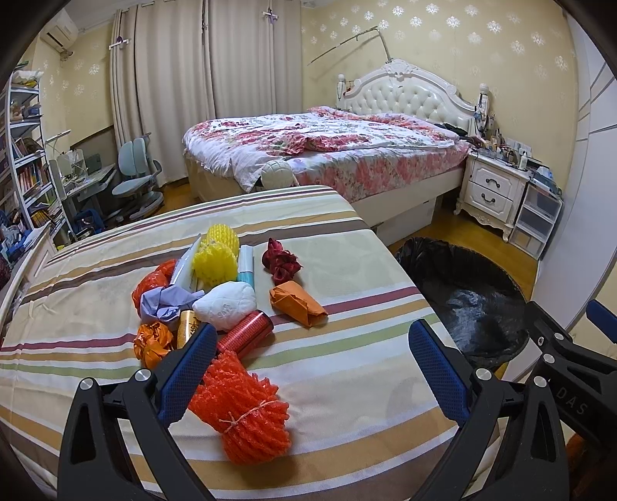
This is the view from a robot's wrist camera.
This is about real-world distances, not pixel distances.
Based on this photo, what's the distance between the spot at pixel <417, 312> and the spot at pixel <275, 235>? -> 209 mm
In terms of depth, which comes first from the camera: the spot at pixel <365, 61> or the spot at pixel <275, 235>? -> The spot at pixel <275, 235>
What's the camera's distance to the spot at pixel <457, 369>? -> 68 mm
